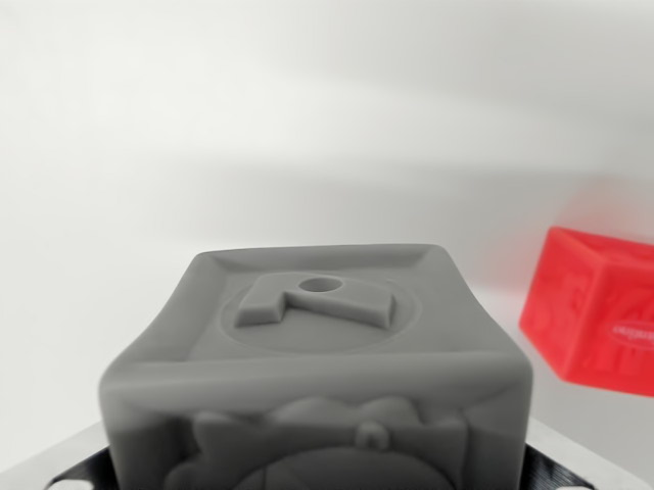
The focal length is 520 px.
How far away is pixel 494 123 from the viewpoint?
235 millimetres

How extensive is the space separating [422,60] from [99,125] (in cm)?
14.8

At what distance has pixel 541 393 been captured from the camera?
0.273 meters

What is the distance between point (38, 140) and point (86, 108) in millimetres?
28

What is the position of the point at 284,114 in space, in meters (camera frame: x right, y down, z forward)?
(-0.023, -0.060, 0.234)

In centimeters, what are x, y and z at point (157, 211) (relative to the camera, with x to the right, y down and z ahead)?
(-8.4, -1.7, 24.7)

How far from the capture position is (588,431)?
27.9 cm

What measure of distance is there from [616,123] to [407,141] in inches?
3.70

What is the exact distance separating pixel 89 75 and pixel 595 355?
24.5 cm

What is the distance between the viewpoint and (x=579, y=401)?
0.901ft

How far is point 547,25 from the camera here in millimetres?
223

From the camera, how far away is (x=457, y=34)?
0.736 ft

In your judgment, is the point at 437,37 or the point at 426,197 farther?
the point at 426,197

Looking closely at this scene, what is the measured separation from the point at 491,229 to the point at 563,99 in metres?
0.065

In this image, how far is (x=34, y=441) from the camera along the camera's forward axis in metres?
0.285

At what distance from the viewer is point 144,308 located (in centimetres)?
26.1

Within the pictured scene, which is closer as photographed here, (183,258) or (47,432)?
(183,258)

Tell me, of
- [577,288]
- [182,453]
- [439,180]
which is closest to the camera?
[182,453]

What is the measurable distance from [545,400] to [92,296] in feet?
0.784

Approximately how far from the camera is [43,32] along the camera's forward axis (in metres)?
0.226

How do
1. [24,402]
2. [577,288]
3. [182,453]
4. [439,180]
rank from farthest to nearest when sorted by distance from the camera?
1. [24,402]
2. [439,180]
3. [577,288]
4. [182,453]

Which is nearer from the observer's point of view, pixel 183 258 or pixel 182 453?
pixel 182 453

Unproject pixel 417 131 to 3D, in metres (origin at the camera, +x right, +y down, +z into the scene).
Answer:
(0.038, -0.053, 0.236)
